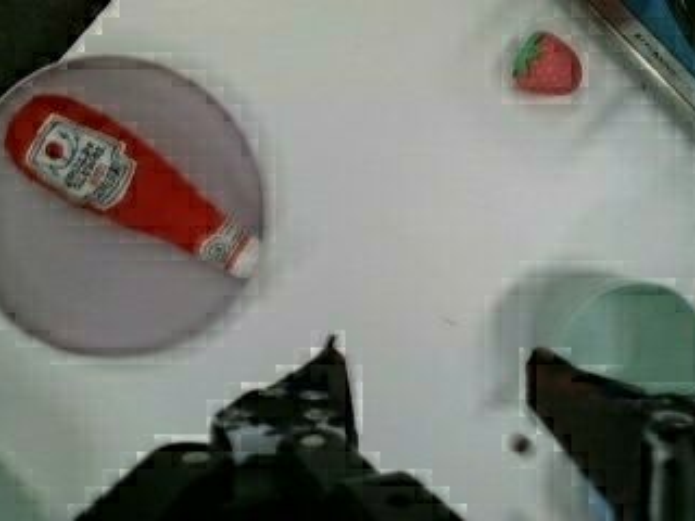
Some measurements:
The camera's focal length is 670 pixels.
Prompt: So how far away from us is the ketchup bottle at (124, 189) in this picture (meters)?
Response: 0.500

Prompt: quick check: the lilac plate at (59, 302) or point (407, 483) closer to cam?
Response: point (407, 483)

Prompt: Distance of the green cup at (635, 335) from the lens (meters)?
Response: 0.567

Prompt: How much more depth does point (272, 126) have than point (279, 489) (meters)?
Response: 0.438

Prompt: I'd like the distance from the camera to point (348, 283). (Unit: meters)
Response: 0.548

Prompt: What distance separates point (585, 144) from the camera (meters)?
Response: 0.563

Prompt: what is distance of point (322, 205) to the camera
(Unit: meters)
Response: 0.545

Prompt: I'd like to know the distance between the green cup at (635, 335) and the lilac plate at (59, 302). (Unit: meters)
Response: 0.467

